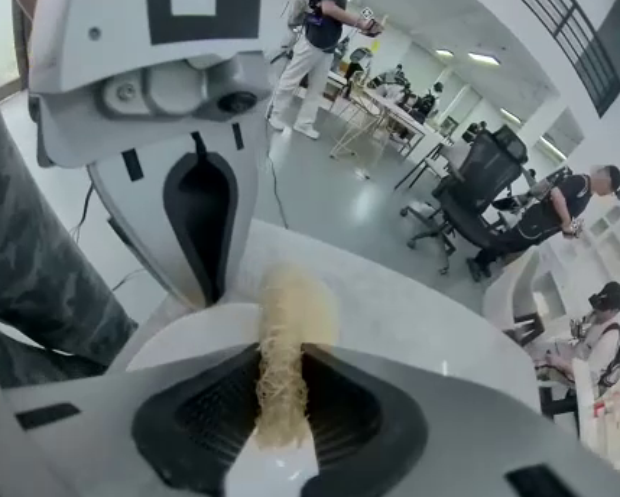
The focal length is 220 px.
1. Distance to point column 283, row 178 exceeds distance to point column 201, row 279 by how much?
54.6 inches
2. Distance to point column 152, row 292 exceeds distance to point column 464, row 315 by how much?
19.1 inches
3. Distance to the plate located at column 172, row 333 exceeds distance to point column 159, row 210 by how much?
1.3 inches
